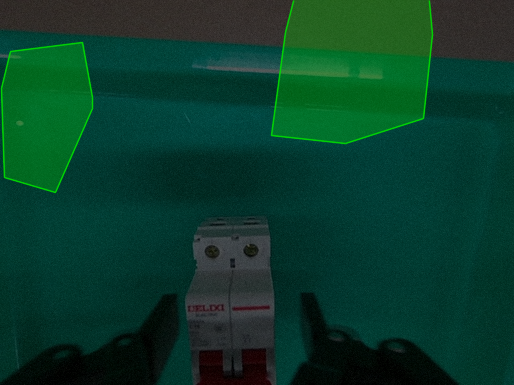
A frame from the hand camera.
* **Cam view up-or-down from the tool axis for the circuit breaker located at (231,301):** Up.
